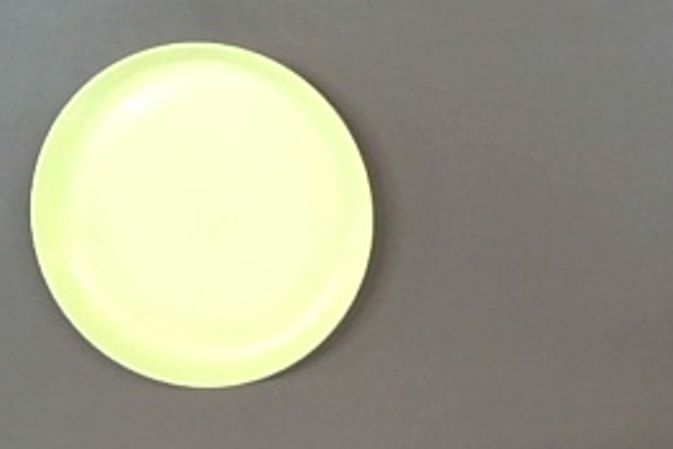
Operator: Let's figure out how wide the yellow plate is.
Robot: ~18.6 centimetres
